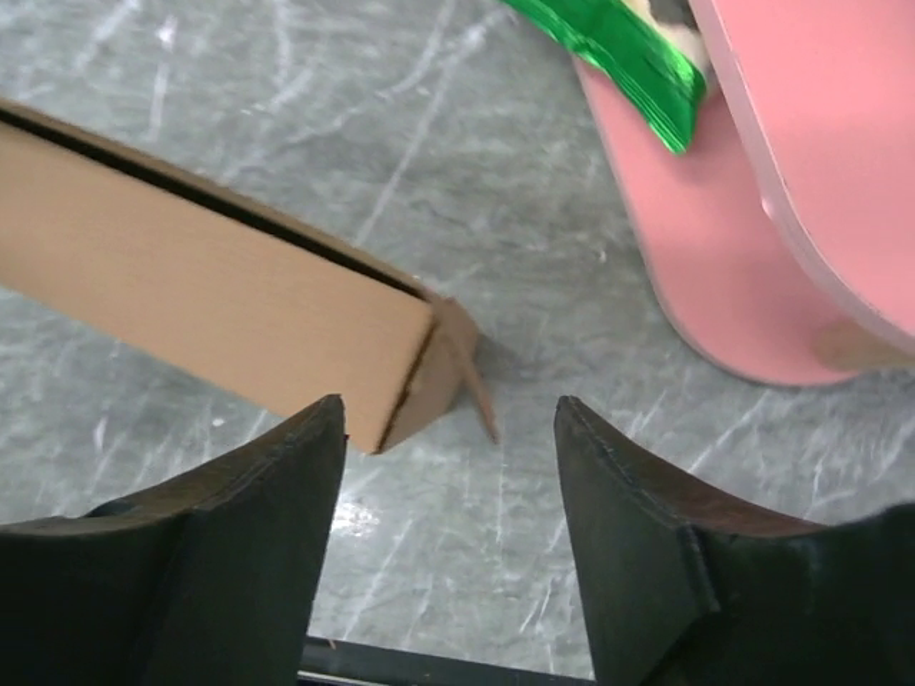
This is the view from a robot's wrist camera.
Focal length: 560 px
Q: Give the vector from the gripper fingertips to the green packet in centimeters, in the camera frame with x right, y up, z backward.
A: (10.4, 18.2, -15.8)
